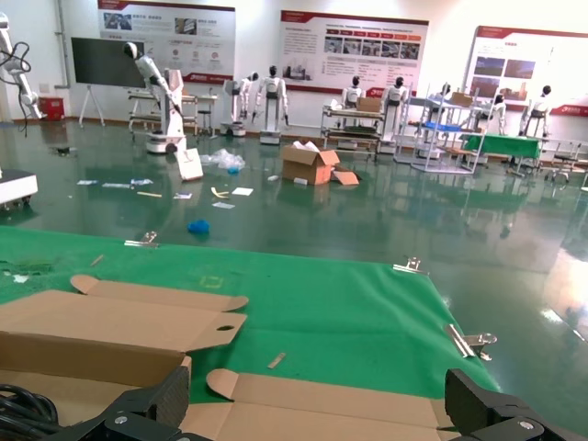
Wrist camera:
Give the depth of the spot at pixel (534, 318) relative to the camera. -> 2.09 meters
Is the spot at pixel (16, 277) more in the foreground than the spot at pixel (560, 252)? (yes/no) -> Yes
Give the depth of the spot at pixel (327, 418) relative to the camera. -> 0.40 meters
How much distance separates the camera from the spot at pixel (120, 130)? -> 6.62 meters
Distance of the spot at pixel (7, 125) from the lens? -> 6.01 meters
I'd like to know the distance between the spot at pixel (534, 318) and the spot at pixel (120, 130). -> 6.86 meters
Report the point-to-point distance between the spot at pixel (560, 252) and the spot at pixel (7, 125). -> 7.97 meters
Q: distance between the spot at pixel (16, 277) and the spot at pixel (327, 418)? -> 0.58 meters
